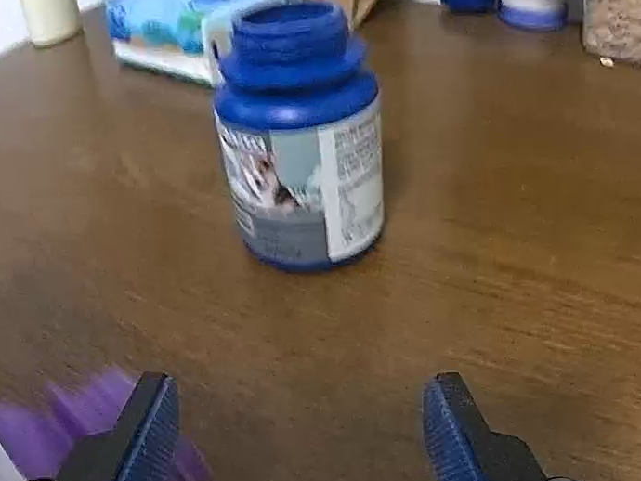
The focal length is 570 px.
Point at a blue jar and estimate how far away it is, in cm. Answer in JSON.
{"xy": [297, 104], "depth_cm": 19.1}
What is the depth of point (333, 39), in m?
0.188
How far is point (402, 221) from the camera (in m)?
0.251
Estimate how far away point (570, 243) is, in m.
0.227
